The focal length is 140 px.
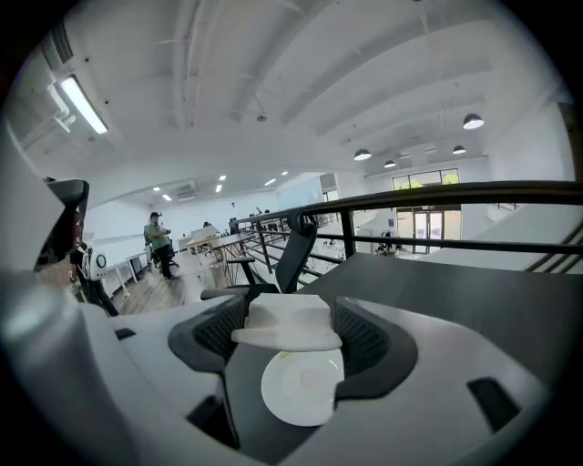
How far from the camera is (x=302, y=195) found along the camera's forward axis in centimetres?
594.2

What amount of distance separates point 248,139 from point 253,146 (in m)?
0.254

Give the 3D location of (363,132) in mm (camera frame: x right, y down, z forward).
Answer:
(2722, -3796, 4107)

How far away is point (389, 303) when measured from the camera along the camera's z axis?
27.2 cm

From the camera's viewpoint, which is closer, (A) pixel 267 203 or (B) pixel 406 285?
(B) pixel 406 285

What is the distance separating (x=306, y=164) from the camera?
172.56 inches

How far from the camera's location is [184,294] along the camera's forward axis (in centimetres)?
189.7

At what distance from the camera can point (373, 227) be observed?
7331mm

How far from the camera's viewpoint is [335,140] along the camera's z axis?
477.8 centimetres

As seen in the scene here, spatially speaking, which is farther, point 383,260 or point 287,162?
point 287,162

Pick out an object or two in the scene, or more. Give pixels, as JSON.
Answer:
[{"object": "tissue", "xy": [287, 322]}]

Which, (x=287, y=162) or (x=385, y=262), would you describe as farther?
(x=287, y=162)

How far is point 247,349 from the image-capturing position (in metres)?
0.228

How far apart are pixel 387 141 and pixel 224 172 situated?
247.55 inches

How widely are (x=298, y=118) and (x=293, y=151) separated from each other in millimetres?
1052

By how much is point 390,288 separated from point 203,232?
3.861m

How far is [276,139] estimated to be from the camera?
3695mm

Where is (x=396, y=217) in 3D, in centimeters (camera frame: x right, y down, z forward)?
(586.5, -88.9, 653.6)
